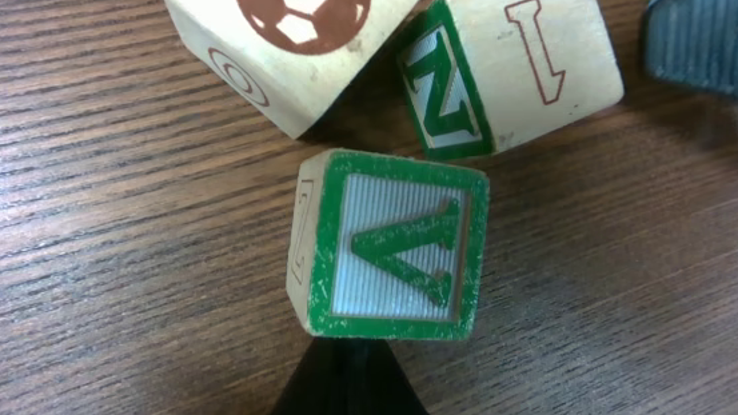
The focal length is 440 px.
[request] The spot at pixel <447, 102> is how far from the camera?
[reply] 3.4 in
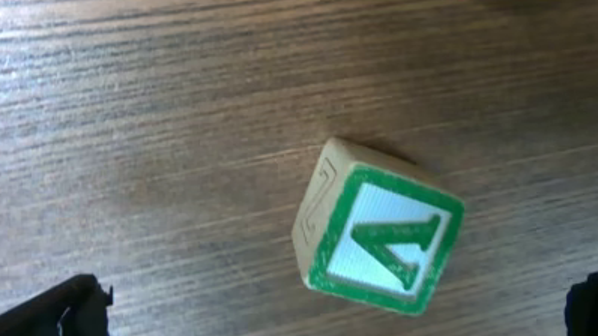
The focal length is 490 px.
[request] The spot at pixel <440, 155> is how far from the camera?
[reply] 5.4 in
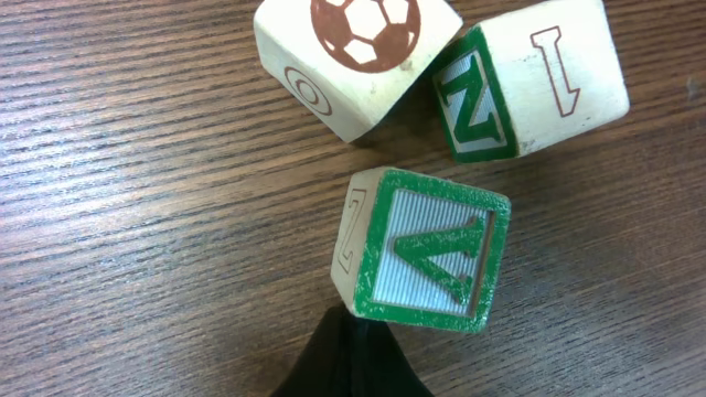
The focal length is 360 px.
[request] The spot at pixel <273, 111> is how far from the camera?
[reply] 3.8 in
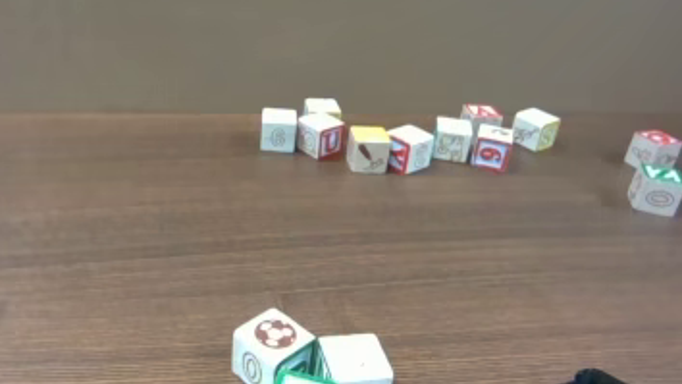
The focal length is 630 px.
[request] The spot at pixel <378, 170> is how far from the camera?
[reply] 21.4 in
